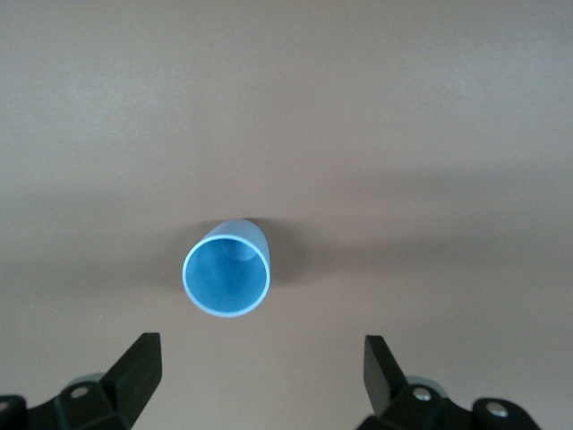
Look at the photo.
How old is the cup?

Can't tell from the photo.

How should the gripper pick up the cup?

Close the jaws gently around its sides so it isn't squeezed or knocked over.

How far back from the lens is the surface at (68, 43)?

The range from the camera to the surface at (68, 43) is 36 centimeters.

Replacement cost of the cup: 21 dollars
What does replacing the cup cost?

Replacing the cup costs 21 dollars.

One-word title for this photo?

Cup

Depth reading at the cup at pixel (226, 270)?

The depth of the cup at pixel (226, 270) is 39 centimeters.

